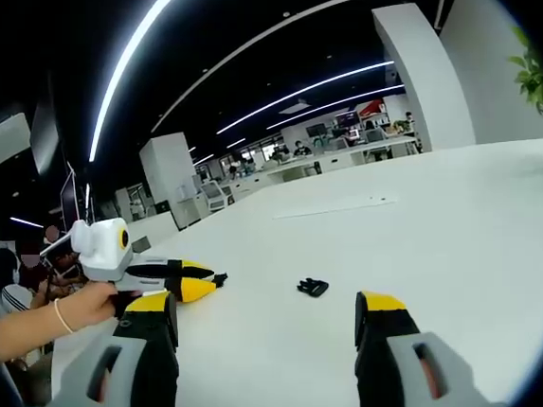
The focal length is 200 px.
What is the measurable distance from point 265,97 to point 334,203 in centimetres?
476.5

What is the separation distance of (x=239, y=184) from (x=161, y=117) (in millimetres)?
2443

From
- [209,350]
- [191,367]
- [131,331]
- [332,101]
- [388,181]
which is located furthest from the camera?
[332,101]

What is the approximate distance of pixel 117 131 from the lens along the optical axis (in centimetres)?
313.4

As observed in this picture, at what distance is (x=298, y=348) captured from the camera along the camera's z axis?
0.126 meters

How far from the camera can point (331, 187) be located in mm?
661

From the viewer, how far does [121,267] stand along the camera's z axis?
0.640ft

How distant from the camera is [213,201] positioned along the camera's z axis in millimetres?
3490

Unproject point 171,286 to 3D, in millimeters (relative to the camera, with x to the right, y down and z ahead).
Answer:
(-127, 105, 217)

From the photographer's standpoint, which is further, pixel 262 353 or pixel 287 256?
pixel 287 256

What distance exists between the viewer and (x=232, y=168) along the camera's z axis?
17.396 ft

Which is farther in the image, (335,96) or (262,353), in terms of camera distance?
(335,96)

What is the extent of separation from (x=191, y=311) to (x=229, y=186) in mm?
3208

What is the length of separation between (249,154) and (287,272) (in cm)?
517.1

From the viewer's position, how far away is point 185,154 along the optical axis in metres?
4.729

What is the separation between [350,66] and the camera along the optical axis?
338.4cm

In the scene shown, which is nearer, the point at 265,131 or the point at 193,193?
the point at 193,193

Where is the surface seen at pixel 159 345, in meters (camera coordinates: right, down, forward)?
(-0.045, 0.058, 0.057)

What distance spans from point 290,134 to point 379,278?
5078 millimetres

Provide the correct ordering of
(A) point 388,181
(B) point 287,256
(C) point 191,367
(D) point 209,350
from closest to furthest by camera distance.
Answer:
(C) point 191,367
(D) point 209,350
(B) point 287,256
(A) point 388,181

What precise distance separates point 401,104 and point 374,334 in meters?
5.445

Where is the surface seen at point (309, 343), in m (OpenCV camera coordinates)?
(0.031, 0.110, 0.129)

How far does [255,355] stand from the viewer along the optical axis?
0.425 ft
